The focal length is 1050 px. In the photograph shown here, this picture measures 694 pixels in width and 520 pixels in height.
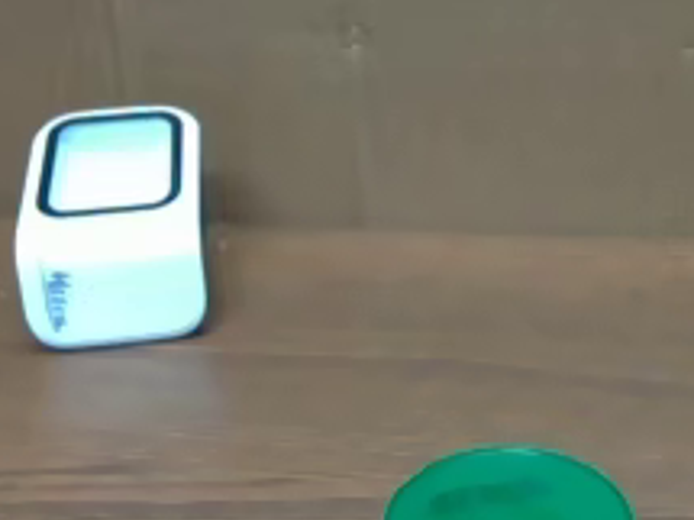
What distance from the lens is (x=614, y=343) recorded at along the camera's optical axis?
501mm

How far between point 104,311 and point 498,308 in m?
0.199

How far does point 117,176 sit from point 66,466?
0.167 m

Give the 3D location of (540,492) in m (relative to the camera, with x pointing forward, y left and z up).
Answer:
(0.268, -0.051, -0.060)

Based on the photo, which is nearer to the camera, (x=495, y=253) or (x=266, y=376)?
(x=266, y=376)

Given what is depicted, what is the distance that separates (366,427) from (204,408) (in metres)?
0.077

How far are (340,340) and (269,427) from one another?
0.260 feet

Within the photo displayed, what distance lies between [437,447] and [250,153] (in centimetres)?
28.5

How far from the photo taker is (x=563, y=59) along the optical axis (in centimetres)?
58.0

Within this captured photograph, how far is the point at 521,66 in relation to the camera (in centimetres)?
58.9

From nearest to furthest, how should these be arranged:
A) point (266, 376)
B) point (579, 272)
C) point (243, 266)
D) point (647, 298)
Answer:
point (266, 376)
point (647, 298)
point (579, 272)
point (243, 266)

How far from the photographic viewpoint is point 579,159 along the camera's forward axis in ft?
1.971

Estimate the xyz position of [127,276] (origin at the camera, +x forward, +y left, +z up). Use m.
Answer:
(0.524, 0.106, -0.008)

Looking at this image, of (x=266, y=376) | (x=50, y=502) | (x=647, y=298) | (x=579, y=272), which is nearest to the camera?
(x=50, y=502)

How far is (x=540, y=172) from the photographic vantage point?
2.002 ft

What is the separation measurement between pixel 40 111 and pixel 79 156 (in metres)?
0.144

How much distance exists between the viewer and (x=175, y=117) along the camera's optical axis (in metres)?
0.589

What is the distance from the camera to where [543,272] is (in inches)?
22.77

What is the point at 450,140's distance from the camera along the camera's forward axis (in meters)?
0.619

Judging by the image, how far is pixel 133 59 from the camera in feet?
2.160

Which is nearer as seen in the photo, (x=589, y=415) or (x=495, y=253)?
(x=589, y=415)

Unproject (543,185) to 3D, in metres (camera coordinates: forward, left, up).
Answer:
(0.613, -0.118, 0.044)
